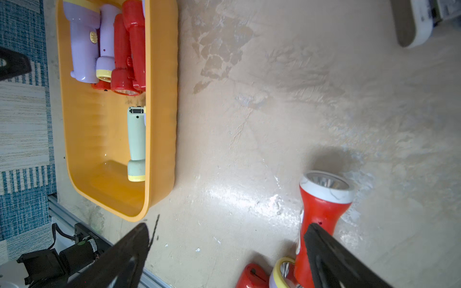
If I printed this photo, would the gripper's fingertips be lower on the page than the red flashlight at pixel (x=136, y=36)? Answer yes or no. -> Yes
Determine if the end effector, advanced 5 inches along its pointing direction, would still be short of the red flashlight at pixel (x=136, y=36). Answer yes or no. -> Yes
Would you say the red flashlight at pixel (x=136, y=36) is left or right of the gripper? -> left
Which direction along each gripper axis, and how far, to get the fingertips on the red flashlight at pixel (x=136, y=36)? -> 5.7 inches to the left, 4.5 inches up and 9.1 inches forward
